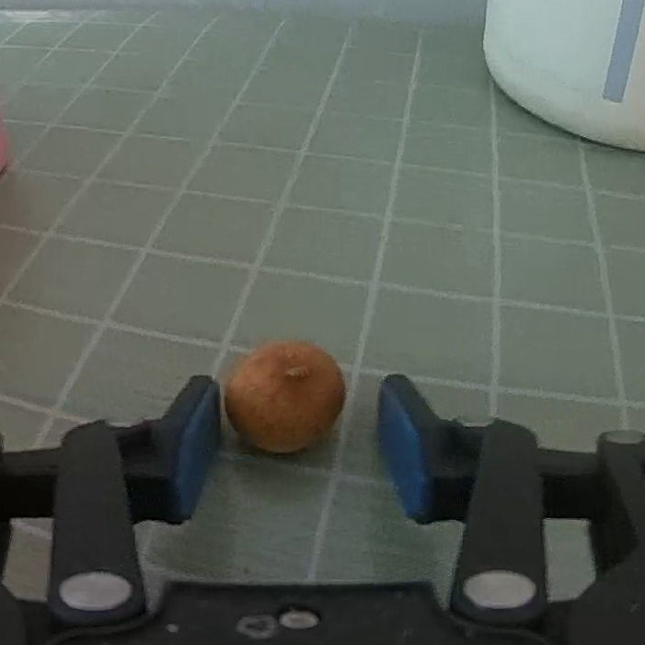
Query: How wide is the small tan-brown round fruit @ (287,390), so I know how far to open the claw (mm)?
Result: about 27 millimeters
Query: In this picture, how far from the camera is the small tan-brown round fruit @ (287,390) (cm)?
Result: about 14.8 centimeters
